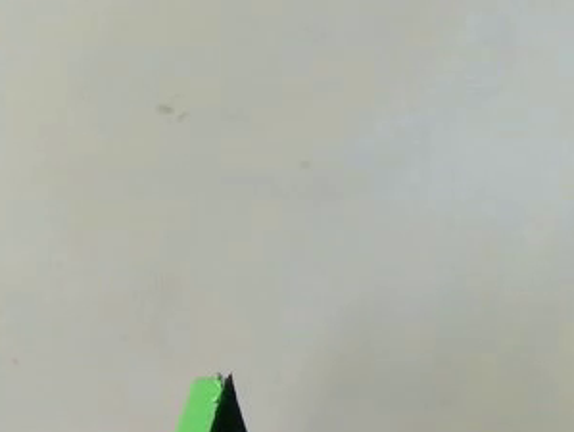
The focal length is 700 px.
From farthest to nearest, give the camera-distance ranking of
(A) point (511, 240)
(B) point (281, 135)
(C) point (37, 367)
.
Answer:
1. (C) point (37, 367)
2. (B) point (281, 135)
3. (A) point (511, 240)

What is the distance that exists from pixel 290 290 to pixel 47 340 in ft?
0.550

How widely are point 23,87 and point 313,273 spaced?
23.0 cm

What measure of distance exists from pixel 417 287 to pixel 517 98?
0.381ft

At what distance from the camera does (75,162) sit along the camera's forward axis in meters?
0.427

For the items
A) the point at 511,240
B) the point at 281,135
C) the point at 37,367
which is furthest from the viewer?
the point at 37,367

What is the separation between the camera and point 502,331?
14.10 inches

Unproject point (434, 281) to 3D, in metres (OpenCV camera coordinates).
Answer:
(0.079, 0.035, 0.368)

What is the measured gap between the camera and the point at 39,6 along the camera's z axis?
1.442 ft

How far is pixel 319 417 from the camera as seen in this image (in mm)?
383

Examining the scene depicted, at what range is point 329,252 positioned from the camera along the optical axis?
384 mm

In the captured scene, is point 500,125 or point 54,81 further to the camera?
point 54,81

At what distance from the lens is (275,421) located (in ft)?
1.279

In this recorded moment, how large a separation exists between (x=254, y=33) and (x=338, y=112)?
70mm

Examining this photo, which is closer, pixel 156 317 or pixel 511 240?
pixel 511 240

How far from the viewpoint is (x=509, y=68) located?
36.0 centimetres

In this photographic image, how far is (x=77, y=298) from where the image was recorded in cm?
42.4

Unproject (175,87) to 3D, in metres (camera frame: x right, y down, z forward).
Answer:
(-0.068, -0.076, 0.410)

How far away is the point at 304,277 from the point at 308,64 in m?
0.120

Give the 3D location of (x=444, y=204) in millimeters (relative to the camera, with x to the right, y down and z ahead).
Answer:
(84, -6, 368)

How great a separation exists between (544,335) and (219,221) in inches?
7.56

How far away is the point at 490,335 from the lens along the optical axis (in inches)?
14.16

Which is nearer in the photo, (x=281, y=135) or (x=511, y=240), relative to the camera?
(x=511, y=240)
